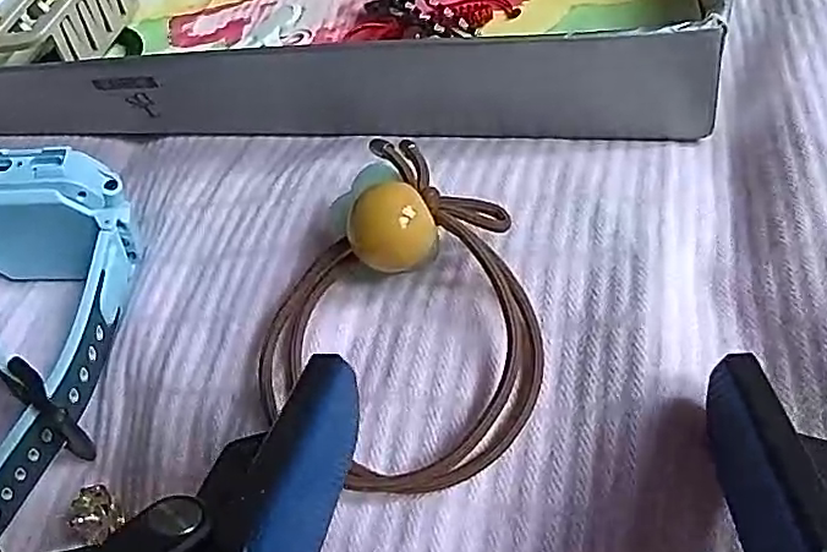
The gripper is over the yellow bead at (393,229) and must go to the tiny gold charm at (93,510). Which way across the image should it move, right or left?
left
Would a gripper starting at the right edge of the image have less or more risk of hitting the tiny gold charm at (93,510) than one at the left edge?
less
